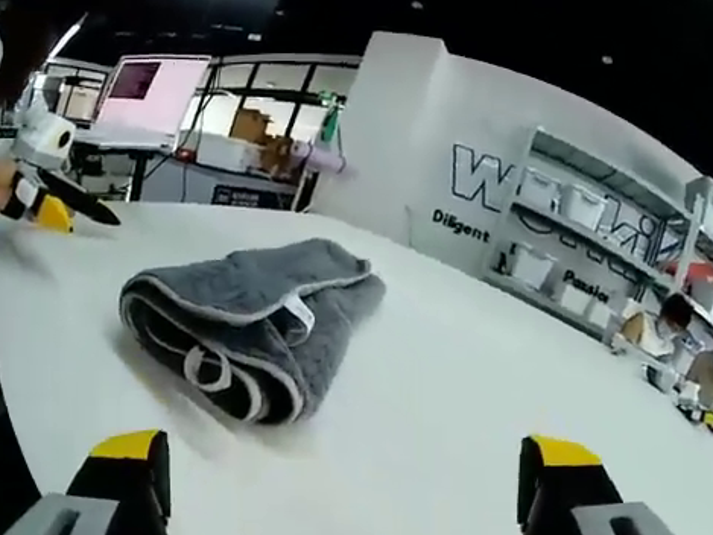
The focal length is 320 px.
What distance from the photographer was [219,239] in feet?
1.661

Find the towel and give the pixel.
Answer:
(254,321)

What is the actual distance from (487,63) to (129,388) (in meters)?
3.280

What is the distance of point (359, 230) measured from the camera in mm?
1223

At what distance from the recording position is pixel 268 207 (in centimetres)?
261.2

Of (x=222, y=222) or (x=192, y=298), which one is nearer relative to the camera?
(x=192, y=298)

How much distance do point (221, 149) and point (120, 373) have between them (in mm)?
2279

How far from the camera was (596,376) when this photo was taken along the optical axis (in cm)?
50.9

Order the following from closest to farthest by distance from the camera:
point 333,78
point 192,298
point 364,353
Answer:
point 192,298, point 364,353, point 333,78

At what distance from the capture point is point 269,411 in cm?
16.9

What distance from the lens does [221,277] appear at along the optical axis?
0.231 meters

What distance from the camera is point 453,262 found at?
8.876ft

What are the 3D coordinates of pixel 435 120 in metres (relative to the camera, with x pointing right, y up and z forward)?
(0.713, 1.325, 2.619)

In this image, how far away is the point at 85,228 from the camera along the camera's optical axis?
341 millimetres

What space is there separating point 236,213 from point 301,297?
1.865 ft

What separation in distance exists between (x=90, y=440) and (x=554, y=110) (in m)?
3.198

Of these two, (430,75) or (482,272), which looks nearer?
(482,272)

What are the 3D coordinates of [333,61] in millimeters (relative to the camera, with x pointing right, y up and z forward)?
(-259, 2585, 3414)
